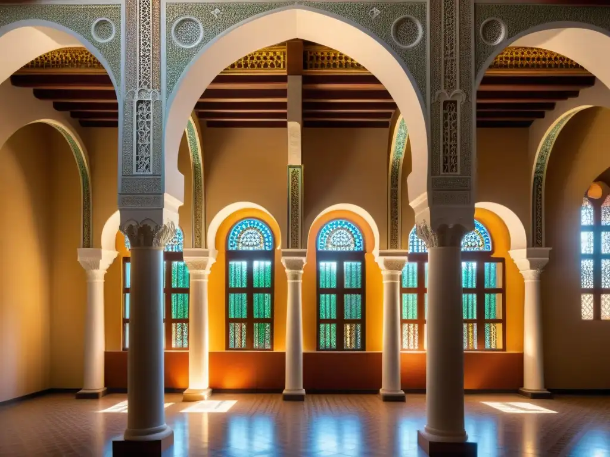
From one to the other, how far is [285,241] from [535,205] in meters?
4.98

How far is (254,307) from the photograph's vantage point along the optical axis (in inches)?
504

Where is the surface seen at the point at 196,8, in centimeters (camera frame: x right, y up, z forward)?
(-127, 260, 701)

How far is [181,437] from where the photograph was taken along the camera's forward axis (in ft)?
26.6

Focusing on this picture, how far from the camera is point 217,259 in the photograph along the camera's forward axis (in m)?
12.8

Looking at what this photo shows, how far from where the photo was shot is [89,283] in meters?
11.8

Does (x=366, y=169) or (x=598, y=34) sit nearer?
(x=598, y=34)

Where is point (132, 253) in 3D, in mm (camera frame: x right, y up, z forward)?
(-2055, -295, 7082)

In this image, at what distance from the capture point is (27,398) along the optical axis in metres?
11.4

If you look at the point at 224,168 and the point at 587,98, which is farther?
the point at 224,168

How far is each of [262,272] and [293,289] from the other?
150 cm

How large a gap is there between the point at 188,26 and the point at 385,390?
301 inches

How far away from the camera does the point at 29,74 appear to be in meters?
9.47

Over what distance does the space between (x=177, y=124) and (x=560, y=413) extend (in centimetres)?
780

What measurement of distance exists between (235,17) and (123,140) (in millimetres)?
1948

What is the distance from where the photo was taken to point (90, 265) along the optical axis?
38.5ft

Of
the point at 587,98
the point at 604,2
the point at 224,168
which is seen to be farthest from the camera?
the point at 224,168

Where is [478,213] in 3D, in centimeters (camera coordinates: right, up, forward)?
(375, 31, 1283)

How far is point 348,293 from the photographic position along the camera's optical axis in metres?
12.8

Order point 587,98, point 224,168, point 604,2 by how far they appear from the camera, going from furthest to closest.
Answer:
point 224,168 > point 587,98 > point 604,2

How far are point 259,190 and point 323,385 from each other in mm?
4236

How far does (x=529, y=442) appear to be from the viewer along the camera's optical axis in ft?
26.0

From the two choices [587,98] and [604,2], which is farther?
[587,98]
